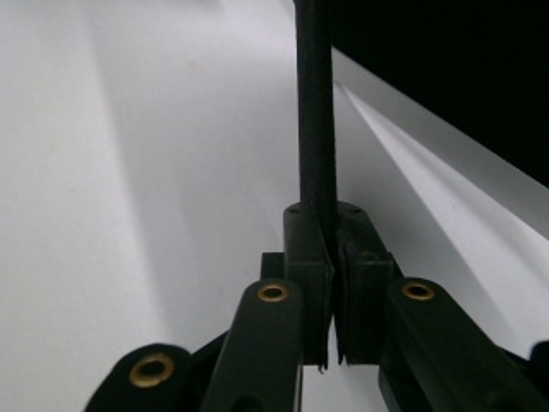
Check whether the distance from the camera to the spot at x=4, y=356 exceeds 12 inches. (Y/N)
N
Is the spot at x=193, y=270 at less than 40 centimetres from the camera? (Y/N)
Y
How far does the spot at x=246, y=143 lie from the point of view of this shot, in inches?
7.7 inches
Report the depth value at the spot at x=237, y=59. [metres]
0.224 metres
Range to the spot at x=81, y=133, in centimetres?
20.0 centimetres
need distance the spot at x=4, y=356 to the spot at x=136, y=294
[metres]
0.053 metres
